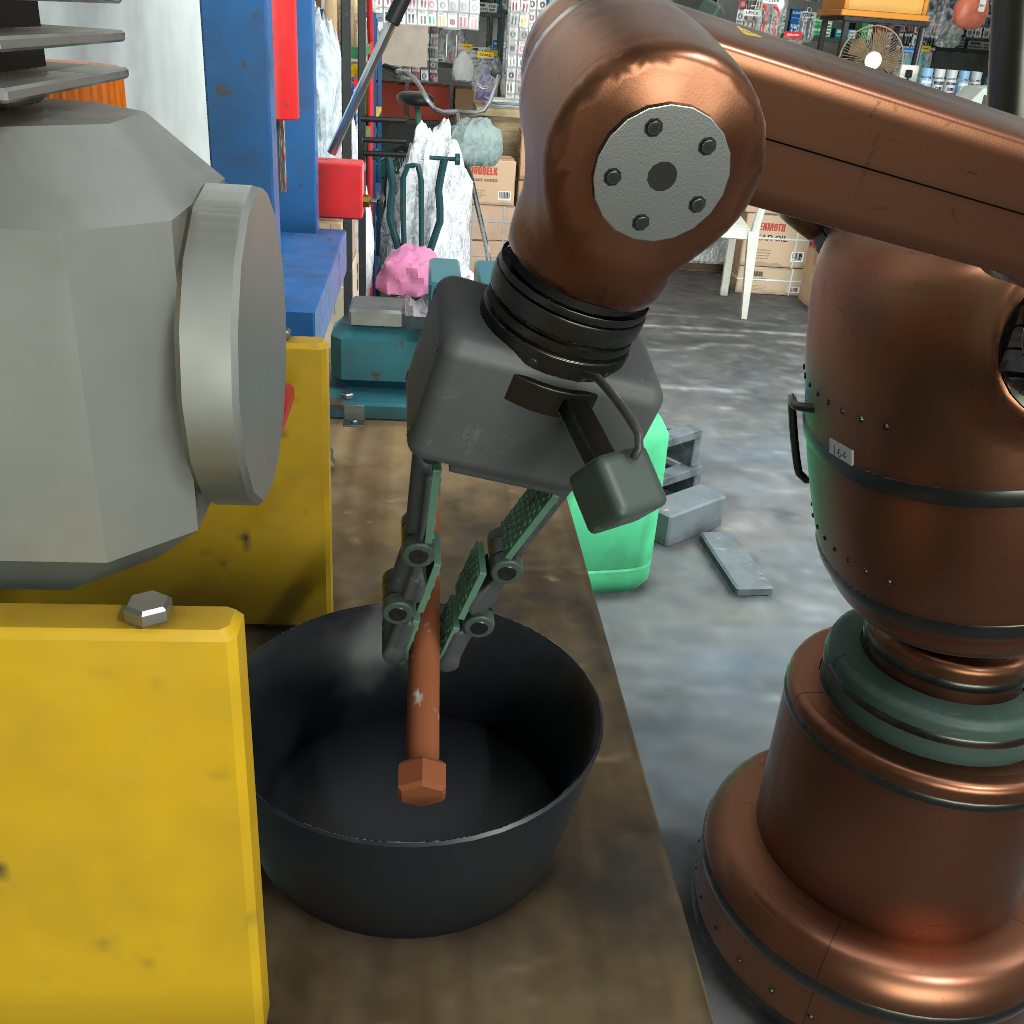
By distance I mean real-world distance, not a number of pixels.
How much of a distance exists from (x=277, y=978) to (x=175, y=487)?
0.25 metres

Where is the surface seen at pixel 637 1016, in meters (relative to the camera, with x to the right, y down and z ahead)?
(0.057, 0.228, 0.444)

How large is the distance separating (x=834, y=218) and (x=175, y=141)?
27.4 cm

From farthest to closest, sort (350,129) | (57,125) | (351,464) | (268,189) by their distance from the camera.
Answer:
(350,129)
(268,189)
(351,464)
(57,125)

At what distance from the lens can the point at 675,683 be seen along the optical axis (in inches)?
83.66

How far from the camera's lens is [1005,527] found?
101.2cm

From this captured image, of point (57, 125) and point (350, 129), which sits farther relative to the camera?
point (350, 129)

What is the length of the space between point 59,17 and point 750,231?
380.4 cm

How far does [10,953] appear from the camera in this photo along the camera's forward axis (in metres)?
0.38

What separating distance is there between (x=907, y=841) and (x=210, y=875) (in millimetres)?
1099

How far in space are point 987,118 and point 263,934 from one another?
0.46 metres

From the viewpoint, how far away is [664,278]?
0.35m

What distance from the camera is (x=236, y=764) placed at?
35.1cm

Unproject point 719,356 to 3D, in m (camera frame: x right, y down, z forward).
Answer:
(0.913, -0.685, 4.315)

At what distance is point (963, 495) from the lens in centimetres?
100.6

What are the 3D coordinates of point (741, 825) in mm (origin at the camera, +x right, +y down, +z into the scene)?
(346, 473, 1479)

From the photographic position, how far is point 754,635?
7.601ft

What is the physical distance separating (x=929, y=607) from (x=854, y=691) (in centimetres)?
21.8

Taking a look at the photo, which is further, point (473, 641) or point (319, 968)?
point (473, 641)

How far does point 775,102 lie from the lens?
1.285 feet

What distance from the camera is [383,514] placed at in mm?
869

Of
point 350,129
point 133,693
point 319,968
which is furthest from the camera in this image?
point 350,129
